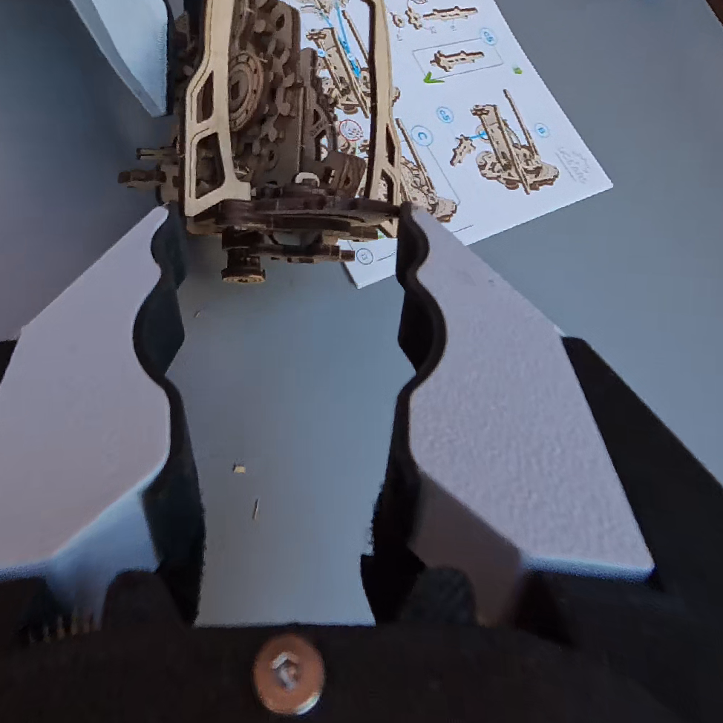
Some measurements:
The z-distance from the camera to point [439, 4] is 26.0 centimetres.
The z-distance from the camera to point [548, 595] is 6.8 centimetres.
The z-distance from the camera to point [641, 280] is 26.2 centimetres.
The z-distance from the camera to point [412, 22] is 25.0 centimetres.
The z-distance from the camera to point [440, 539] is 7.7 centimetres.
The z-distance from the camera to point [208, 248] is 18.9 centimetres.
